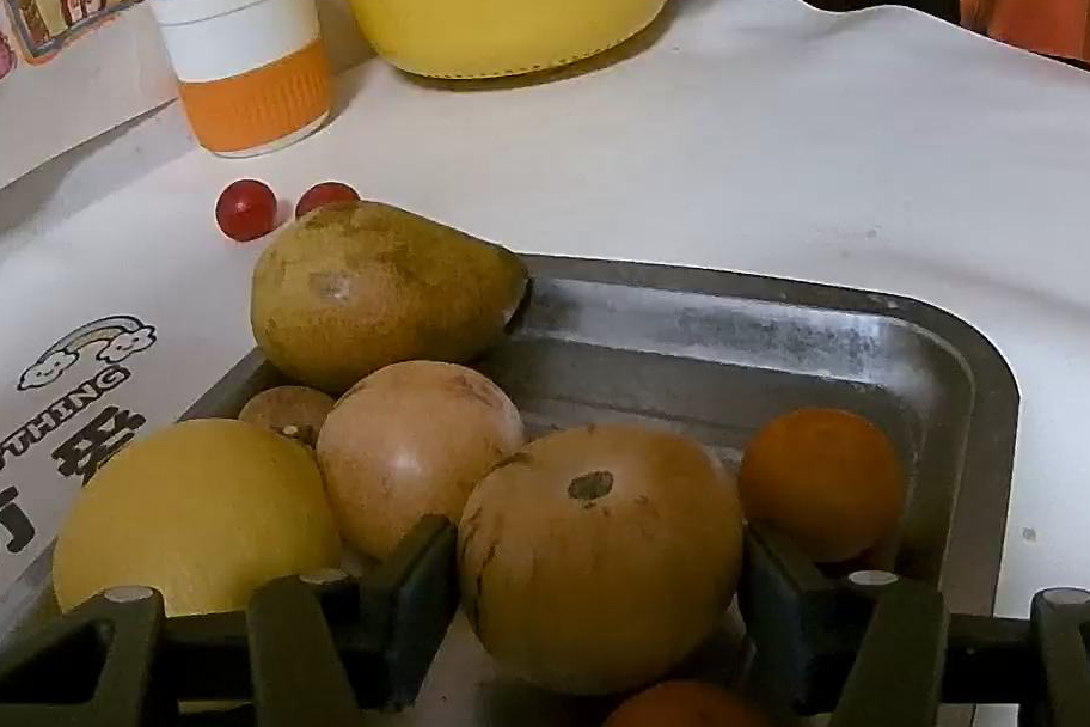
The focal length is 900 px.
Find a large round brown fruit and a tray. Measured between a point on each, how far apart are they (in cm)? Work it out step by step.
Large round brown fruit: pixel (604, 537), depth ≈ 12.7 cm
Tray: pixel (704, 353), depth ≈ 23.7 cm
Difference across the image ≈ 3.6 cm
Depth difference = 23.7 - 12.7 = 11.0 cm
Distance = √(difference across the image² + depth difference²) = √(3.6² + 11.0²) = 11.6 cm
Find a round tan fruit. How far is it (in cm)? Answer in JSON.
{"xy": [206, 509], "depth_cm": 14.7}
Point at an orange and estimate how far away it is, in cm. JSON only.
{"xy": [824, 477], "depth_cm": 16.6}
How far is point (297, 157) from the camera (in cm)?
40.7
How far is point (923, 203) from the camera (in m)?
0.296
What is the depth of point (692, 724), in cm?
12.4
